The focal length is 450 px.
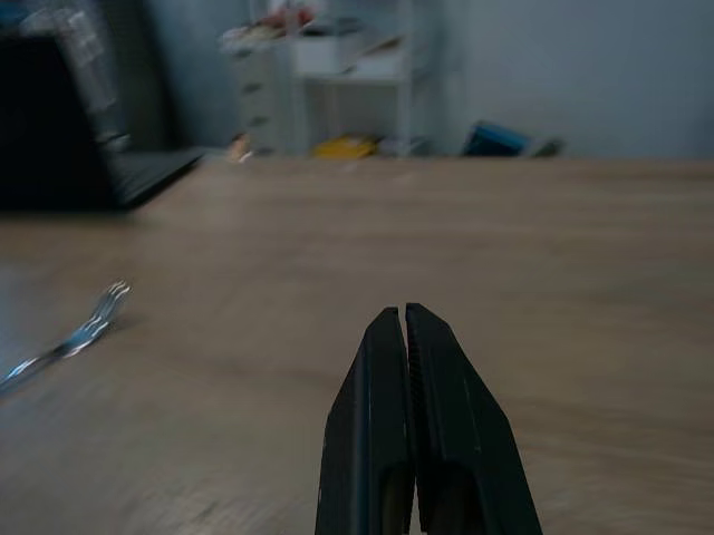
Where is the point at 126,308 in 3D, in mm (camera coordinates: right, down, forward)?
(-185, 38, 360)

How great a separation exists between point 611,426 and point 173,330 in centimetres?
28.6

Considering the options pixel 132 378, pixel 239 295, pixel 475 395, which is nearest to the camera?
pixel 475 395

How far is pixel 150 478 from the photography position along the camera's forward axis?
0.228 meters

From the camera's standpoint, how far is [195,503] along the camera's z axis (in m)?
0.215

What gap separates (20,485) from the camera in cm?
23.2

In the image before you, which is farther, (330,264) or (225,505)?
(330,264)

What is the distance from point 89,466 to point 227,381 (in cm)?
8.2

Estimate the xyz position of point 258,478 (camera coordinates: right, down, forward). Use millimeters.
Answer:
(-50, 108, 223)

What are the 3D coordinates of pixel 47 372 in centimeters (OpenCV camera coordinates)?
(-20.9, 7.6, 30.3)

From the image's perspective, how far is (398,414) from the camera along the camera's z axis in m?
0.071

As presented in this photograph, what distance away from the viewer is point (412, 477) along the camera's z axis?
0.066 meters

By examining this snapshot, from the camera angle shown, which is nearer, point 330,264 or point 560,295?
point 560,295

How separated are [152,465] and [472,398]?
22.0cm

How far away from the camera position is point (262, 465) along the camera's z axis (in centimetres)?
23.0

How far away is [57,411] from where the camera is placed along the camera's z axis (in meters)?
0.272

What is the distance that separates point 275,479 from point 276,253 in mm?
231

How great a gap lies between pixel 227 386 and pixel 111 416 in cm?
6.8

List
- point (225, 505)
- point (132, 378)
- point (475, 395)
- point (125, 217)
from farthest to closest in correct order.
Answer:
point (125, 217), point (132, 378), point (225, 505), point (475, 395)

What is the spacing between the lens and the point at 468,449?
2.59 inches

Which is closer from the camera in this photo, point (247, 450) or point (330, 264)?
point (247, 450)

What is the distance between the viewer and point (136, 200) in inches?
21.36

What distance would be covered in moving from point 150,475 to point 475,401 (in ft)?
0.714
